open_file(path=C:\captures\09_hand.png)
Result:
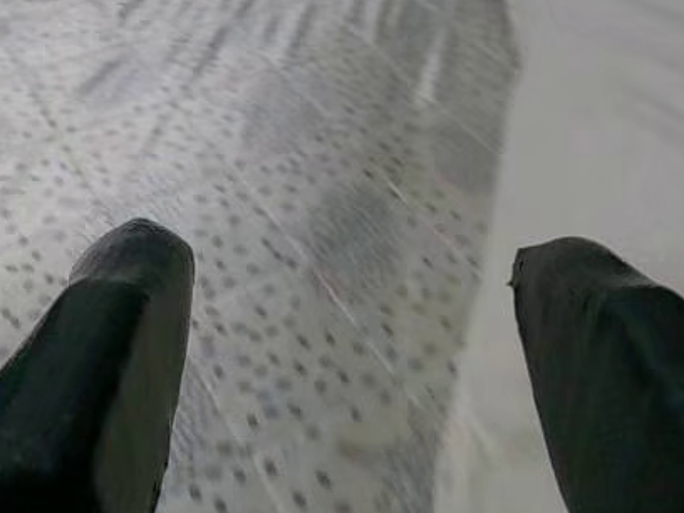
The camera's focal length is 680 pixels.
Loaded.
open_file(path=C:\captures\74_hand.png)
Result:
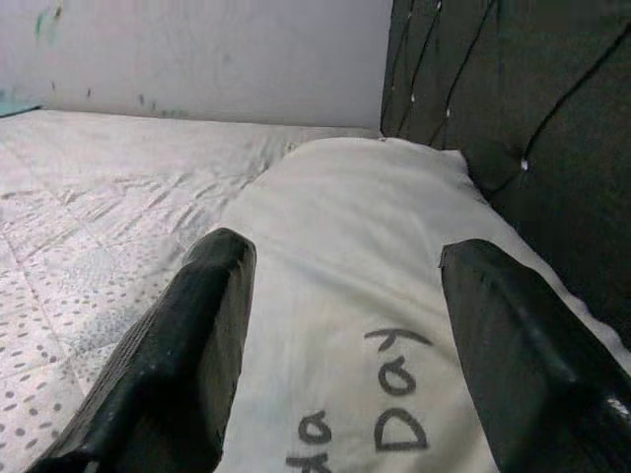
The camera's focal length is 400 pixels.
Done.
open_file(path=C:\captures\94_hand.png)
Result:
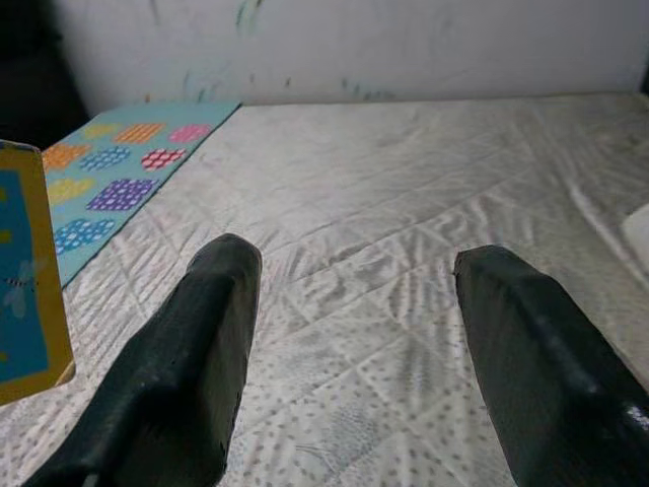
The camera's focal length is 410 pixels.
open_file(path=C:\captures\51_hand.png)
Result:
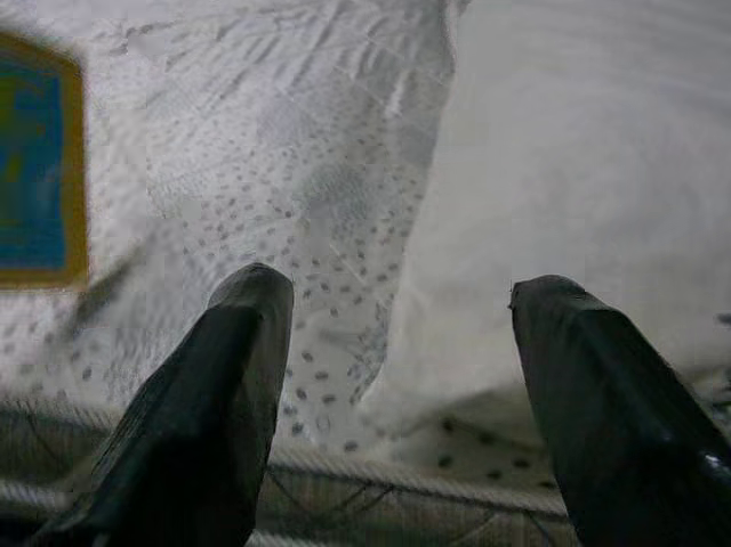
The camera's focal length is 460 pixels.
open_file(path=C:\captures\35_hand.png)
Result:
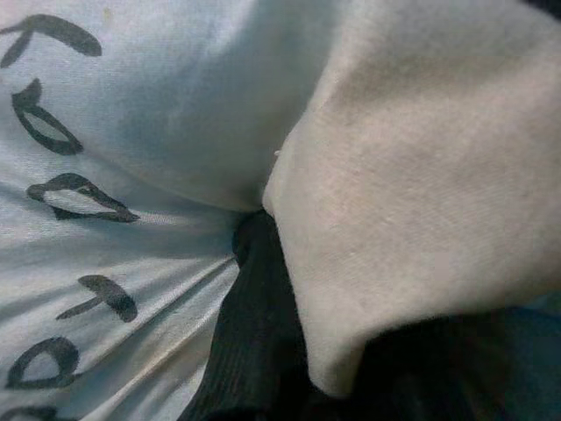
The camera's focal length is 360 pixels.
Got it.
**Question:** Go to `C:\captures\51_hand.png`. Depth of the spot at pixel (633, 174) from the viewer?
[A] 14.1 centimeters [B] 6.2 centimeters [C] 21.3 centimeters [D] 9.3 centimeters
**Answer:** [C]

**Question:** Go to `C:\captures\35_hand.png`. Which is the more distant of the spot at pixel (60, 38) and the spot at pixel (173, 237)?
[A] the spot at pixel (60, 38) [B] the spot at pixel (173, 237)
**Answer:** [B]

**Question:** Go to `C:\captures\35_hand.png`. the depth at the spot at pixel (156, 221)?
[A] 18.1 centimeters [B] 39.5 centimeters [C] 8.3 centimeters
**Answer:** [C]

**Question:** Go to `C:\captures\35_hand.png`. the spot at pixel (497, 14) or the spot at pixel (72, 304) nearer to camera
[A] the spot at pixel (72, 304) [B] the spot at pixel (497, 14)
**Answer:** [B]

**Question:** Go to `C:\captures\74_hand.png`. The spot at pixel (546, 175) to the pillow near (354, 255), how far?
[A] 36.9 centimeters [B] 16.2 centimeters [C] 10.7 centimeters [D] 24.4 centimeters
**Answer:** [D]

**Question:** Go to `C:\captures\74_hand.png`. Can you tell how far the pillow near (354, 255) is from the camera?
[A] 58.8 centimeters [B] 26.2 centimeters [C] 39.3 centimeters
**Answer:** [B]

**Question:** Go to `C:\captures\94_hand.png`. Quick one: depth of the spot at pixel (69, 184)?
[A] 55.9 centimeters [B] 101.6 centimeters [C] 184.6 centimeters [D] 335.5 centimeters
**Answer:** [B]

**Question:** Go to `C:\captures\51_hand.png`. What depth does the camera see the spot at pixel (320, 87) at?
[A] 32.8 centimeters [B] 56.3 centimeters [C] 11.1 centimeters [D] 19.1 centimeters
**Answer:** [B]

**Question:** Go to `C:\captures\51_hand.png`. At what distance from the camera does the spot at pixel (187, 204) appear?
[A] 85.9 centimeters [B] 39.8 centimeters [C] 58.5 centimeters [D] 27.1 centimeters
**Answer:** [B]

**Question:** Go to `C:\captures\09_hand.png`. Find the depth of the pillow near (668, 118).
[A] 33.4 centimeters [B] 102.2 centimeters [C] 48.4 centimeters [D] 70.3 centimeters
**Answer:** [A]

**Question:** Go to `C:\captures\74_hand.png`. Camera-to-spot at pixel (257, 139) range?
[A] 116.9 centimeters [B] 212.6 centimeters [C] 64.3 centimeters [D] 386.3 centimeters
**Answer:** [A]

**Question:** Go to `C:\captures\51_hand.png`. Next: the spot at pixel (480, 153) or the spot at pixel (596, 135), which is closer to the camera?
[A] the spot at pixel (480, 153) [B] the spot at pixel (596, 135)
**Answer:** [B]

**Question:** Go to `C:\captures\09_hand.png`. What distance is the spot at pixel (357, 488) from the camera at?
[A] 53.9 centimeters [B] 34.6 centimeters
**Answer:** [B]

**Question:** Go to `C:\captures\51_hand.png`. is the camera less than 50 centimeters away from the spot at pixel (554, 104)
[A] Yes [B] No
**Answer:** [A]

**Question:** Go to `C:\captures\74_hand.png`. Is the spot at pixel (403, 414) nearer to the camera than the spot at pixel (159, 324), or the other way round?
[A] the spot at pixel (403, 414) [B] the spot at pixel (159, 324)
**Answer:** [B]

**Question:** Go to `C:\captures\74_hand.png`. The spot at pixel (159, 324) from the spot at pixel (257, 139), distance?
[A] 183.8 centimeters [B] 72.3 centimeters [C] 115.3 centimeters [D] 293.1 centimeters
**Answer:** [C]

